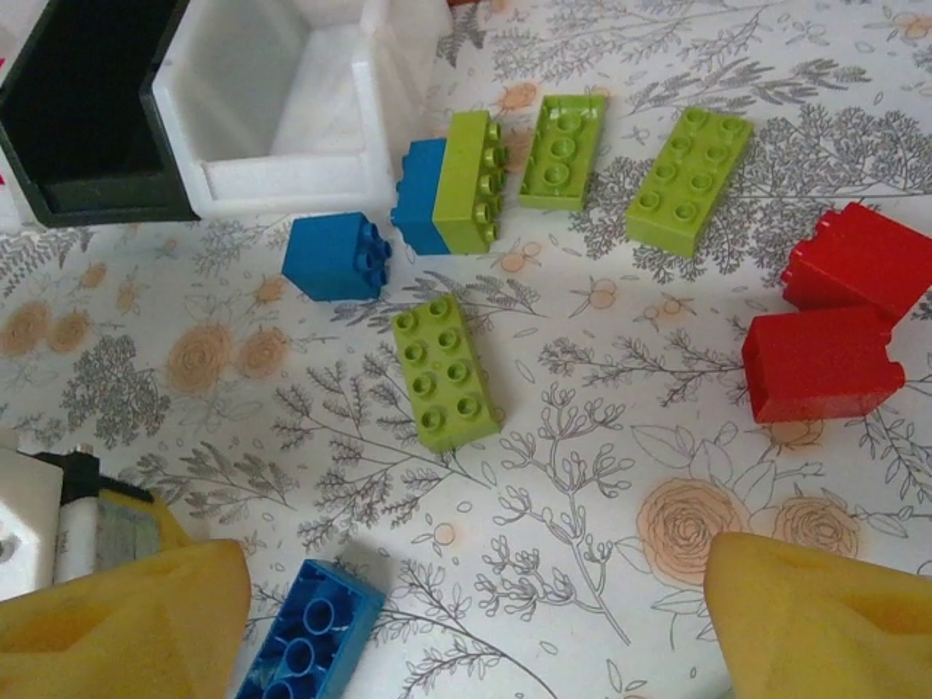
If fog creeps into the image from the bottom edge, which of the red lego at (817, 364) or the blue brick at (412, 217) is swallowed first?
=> the red lego
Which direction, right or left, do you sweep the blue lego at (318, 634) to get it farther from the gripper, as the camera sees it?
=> left
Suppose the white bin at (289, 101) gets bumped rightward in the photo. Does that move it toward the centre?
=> yes
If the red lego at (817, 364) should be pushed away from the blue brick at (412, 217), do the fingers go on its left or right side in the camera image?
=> left
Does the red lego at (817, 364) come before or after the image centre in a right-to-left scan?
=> before
